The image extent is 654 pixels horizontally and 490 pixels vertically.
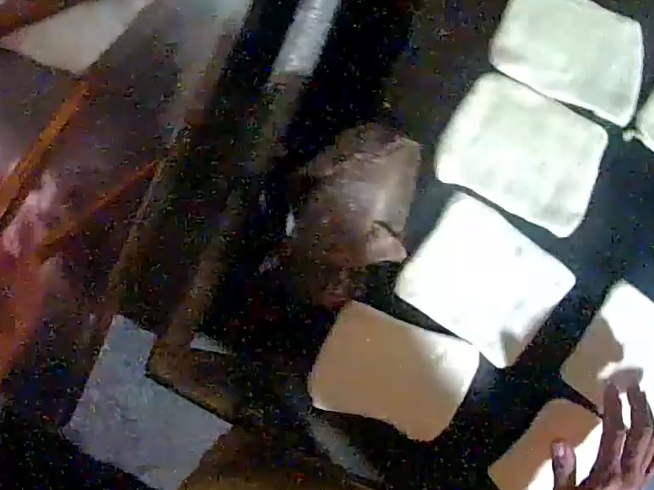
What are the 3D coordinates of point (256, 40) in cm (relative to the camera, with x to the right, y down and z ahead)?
(-6.6, -20.0, 48.0)

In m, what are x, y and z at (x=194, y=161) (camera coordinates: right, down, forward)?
(-0.126, -0.079, 0.479)

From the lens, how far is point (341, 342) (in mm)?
499

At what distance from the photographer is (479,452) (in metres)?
0.480

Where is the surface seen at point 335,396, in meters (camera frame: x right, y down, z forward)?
(0.013, 0.150, 0.499)

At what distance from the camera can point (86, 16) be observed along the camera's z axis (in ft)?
1.430

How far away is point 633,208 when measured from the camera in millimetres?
454

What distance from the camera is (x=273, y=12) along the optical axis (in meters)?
0.483

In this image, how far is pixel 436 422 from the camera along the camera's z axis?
19.03 inches

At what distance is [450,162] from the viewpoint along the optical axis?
0.476 meters

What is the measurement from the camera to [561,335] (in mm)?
466

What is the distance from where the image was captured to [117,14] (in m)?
0.434
